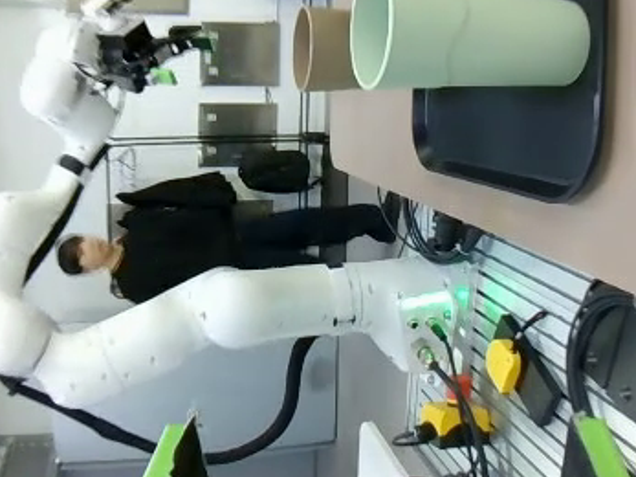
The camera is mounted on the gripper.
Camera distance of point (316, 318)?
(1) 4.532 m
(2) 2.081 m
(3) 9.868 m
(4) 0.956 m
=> 4
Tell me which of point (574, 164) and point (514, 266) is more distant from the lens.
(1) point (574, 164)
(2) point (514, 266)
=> 2
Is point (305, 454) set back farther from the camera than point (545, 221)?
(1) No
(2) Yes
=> 2
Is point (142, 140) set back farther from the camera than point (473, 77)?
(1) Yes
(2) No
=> 1
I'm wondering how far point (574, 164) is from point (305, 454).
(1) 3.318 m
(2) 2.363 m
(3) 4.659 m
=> 3
